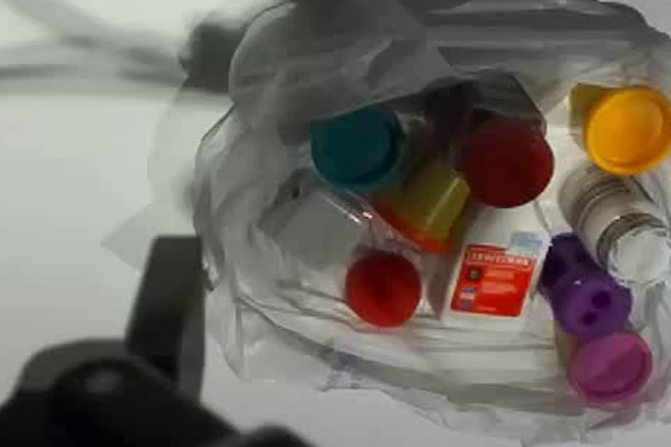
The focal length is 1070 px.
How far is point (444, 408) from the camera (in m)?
0.681
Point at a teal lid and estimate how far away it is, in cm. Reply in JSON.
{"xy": [361, 134], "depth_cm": 57.8}
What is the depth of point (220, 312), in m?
0.639
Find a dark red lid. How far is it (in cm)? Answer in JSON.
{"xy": [502, 156], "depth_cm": 55.9}
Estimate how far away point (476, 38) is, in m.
0.557
